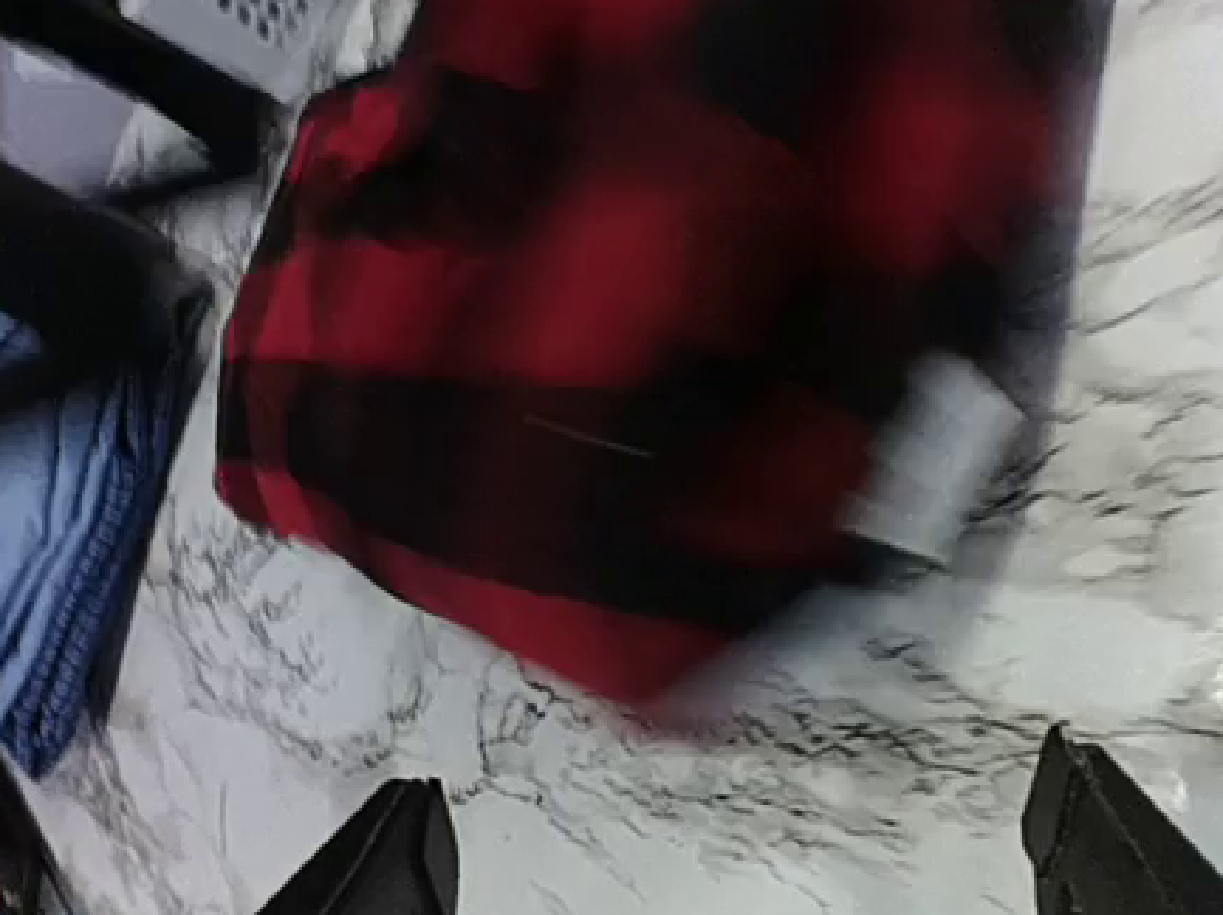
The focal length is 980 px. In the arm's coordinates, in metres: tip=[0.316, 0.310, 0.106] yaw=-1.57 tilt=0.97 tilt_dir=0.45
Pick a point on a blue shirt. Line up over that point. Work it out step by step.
Blue shirt: pixel (9, 540)
Spot straight below the gripper: (999, 762)
Offset right in the picture ~ -0.405 m
Offset up in the picture ~ 0.065 m
Picture right, in the arm's axes = (cos(yaw), sin(yaw)) = (cos(-1.57), sin(-1.57)) = (0.001, -1.000)
Picture up, in the arm's axes = (-sin(yaw), cos(yaw)) = (1.000, 0.001)
Move = offset right * picture right + offset up * picture up = -0.405 * (0.001, -1.000) + 0.065 * (1.000, 0.001) = (0.065, 0.405) m
Goal = tip + move = (0.316, 0.310) + (0.065, 0.405) = (0.381, 0.715) m
Distance to move = sqrt(0.065**2 + 0.405**2) = 0.410 m
Already lined up (within 0.02 m)? 0.410 >= 0.02, so no
